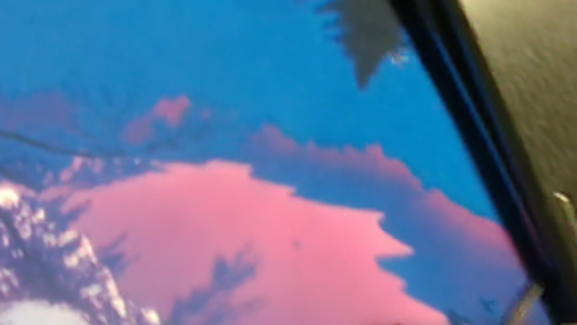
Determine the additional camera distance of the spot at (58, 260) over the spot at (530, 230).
approx. 41 mm
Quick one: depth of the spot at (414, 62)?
approx. 294 mm
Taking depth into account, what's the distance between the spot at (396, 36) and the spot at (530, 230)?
approx. 79 mm
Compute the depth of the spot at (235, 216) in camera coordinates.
approx. 297 mm
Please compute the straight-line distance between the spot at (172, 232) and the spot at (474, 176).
approx. 100 mm
